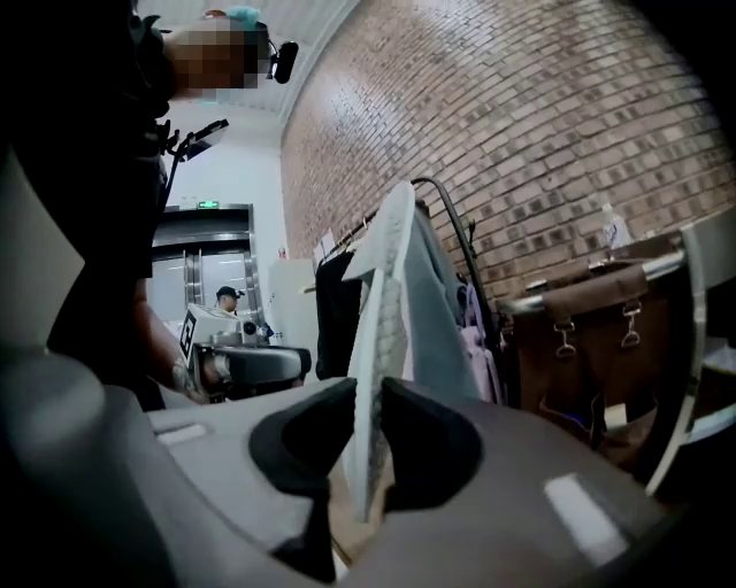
What distance is the point at (259, 400) from the camera at? Measure in m. Answer: approx. 0.063 m
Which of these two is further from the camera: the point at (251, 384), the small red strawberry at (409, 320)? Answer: small red strawberry not visible
